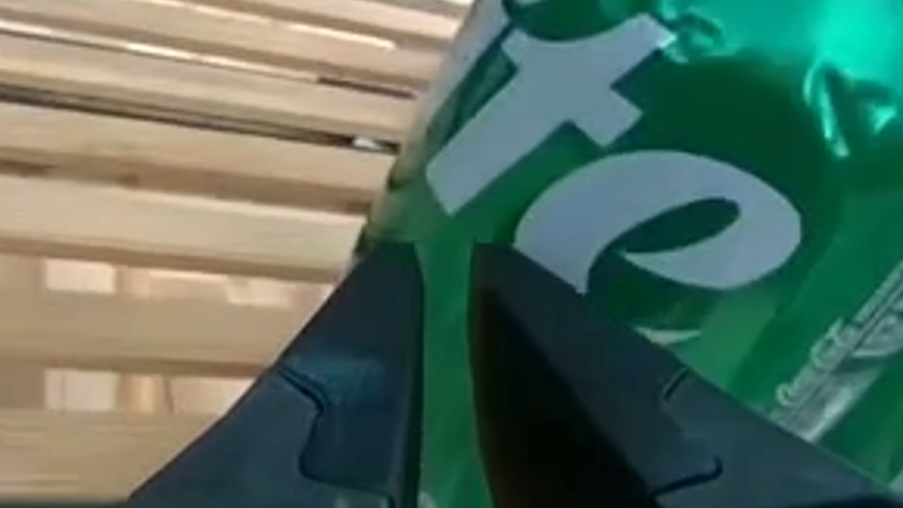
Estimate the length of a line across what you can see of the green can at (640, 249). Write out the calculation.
True size ~ 5.8 cm
Opposite edges: (414, 136), (879, 369)
Size in the image = sqrt((879 - 414)**2 + (369 - 136)**2) = 520 px
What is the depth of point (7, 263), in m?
0.19
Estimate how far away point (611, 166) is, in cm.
10.2
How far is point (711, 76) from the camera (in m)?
0.10
